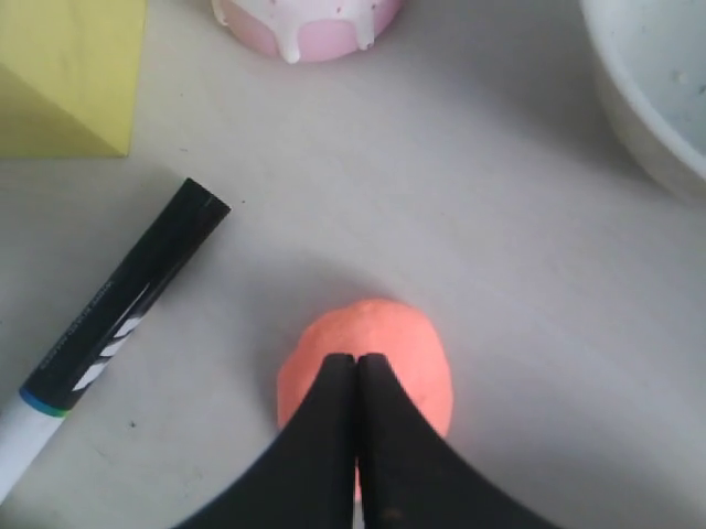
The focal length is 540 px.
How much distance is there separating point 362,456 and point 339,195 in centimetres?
9.1

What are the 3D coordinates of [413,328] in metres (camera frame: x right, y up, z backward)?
(0.017, -0.023, -0.146)

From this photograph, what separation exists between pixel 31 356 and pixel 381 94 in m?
0.137

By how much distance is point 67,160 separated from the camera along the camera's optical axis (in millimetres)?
184

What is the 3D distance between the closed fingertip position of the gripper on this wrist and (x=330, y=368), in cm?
1.7

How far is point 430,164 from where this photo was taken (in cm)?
17.0

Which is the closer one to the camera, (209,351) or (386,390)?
(386,390)

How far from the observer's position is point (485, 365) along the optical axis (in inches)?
6.09

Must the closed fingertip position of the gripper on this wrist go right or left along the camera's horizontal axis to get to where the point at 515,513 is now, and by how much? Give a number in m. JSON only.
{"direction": "right", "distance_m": 0.017}

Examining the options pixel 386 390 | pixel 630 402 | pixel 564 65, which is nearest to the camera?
pixel 386 390

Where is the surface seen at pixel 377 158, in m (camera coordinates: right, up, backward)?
(0.008, 0.027, -0.172)

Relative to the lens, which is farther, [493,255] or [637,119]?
[493,255]

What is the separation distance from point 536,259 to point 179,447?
0.385 ft

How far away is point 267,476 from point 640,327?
12.2 cm

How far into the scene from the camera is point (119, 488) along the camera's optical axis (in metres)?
0.158

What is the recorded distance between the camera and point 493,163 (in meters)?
0.168

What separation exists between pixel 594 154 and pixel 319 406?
0.120 meters

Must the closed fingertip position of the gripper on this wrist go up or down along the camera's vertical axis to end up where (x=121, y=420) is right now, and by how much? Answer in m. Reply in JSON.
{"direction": "down", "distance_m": 0.019}

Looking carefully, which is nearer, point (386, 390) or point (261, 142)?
point (386, 390)

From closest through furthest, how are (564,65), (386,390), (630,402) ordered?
1. (386,390)
2. (630,402)
3. (564,65)

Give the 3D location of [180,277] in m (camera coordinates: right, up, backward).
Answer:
(-0.053, -0.011, -0.170)

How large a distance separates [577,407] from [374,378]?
0.078m

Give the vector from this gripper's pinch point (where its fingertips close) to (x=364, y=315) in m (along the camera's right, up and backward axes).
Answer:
(0.002, 0.014, -0.025)

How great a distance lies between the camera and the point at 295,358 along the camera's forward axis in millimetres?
151

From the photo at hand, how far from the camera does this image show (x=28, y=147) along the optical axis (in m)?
0.174

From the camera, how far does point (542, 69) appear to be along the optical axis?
6.81 inches

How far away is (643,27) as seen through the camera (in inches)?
6.46
